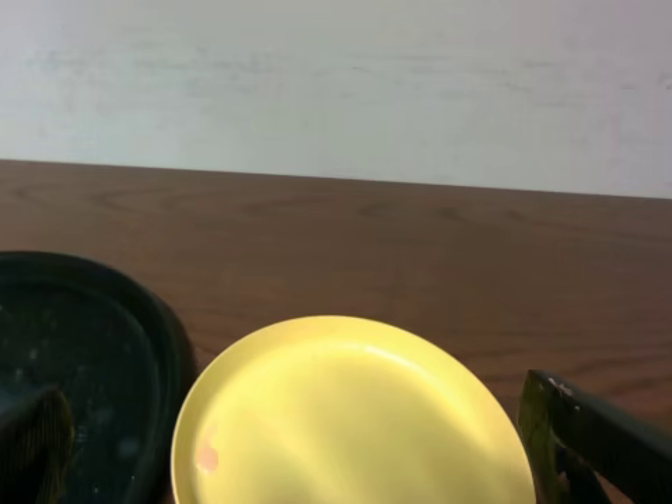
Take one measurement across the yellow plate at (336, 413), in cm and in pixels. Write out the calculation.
Physical size ≈ 18.1 cm
Edges: (182, 410), (501, 410)
Size in the image = 501 - 182 = 319 px
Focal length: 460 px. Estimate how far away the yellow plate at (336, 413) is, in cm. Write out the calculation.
Distance from the camera = focal length · physical size / size in the image = 460 · 18.1 / 319 = 26.1 cm
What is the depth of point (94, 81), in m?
0.593
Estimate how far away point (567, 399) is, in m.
0.080
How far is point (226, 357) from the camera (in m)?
0.284
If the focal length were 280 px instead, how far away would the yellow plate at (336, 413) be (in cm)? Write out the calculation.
Distance from the camera = focal length · physical size / size in the image = 280 · 18.1 / 319 = 15.9 cm
